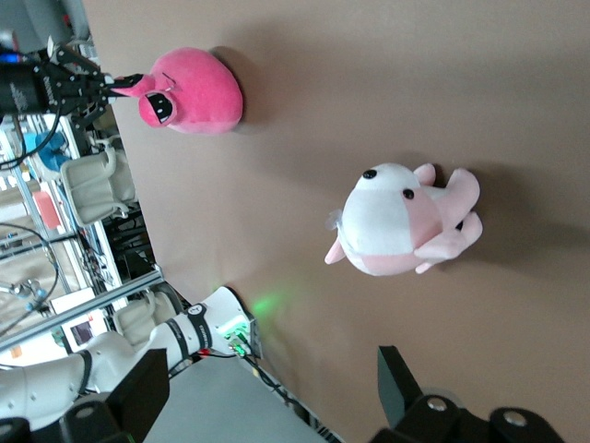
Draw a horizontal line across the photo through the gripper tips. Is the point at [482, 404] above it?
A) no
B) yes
A) no
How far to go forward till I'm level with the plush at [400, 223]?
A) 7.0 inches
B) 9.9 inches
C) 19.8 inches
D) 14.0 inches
A) 7.0 inches
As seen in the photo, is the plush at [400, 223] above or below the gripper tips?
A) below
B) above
B) above
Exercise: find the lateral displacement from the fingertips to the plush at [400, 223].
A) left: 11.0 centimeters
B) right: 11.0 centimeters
B) right: 11.0 centimeters
